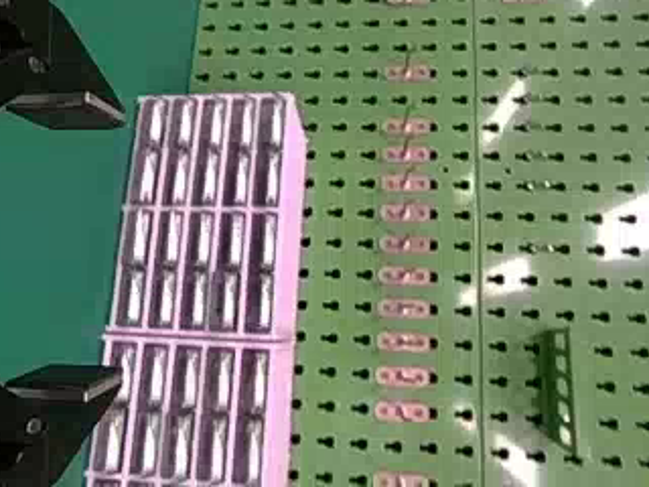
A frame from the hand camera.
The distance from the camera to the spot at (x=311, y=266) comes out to 0.694 m.
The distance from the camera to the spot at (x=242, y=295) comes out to 0.536 m.
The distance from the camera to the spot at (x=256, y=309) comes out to 0.543 m.
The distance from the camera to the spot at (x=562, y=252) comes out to 0.678 m.
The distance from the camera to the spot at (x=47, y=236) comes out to 0.448 m.
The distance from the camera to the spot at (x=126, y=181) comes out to 0.587 m.
